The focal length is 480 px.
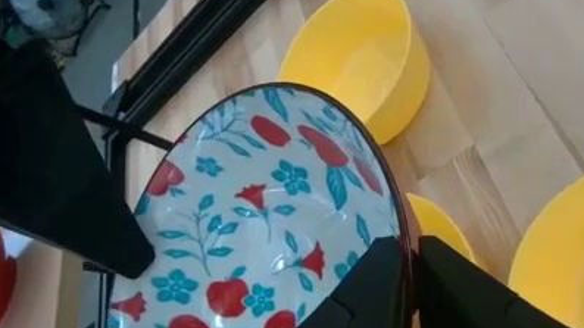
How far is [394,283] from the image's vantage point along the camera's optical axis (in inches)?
3.09

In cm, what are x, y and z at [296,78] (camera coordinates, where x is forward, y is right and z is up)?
(36.8, 0.5, 6.5)

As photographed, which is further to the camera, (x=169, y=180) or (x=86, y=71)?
(x=86, y=71)

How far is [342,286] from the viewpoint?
78 mm

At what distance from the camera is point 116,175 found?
63.5cm

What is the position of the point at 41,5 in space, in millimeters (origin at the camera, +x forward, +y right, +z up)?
(3690, -1741, 1120)

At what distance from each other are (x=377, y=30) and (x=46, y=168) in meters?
0.263

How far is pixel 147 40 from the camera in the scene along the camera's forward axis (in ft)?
2.385

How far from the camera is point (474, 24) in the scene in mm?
307

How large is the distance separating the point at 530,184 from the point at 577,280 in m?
0.060

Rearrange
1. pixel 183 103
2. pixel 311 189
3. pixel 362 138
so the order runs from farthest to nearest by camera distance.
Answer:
pixel 183 103, pixel 311 189, pixel 362 138

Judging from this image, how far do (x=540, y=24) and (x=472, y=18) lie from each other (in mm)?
50

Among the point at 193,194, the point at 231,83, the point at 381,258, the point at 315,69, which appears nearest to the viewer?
the point at 381,258

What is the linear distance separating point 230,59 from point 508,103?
0.336m

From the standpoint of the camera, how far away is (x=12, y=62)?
135 mm

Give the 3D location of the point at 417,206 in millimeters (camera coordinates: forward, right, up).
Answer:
(245, 66, -22)

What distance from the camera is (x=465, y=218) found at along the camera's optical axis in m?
0.266

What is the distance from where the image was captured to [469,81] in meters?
0.295

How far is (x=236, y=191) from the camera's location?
15.6 centimetres

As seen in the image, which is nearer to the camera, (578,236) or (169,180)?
(169,180)

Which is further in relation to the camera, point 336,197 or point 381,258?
point 336,197

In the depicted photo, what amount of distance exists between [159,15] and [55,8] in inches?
136.45

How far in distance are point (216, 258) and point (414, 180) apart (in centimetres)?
17.8
